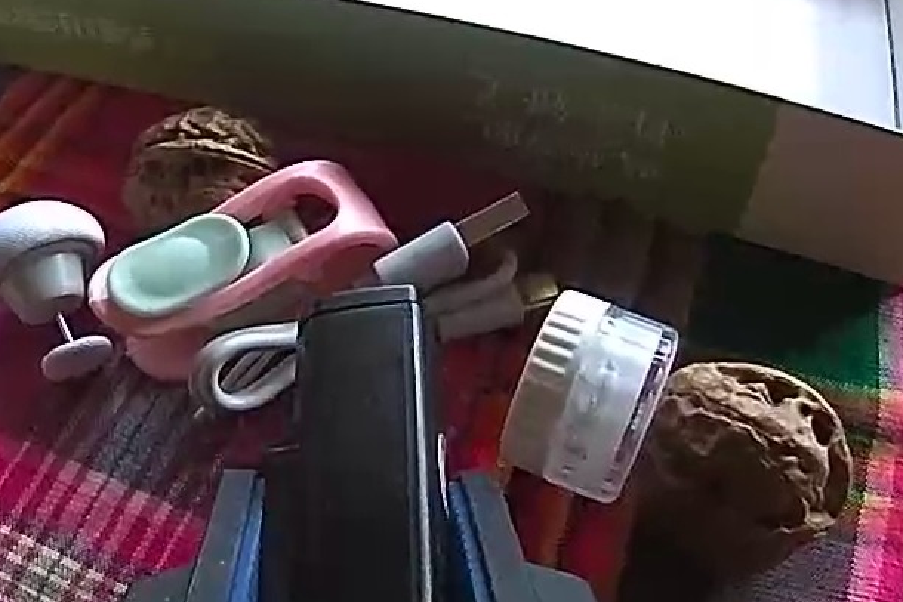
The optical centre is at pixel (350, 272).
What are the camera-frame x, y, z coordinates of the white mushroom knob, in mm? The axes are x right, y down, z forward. (-52, -2, 147)
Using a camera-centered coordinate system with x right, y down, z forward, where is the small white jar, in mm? (32, 15, 117)
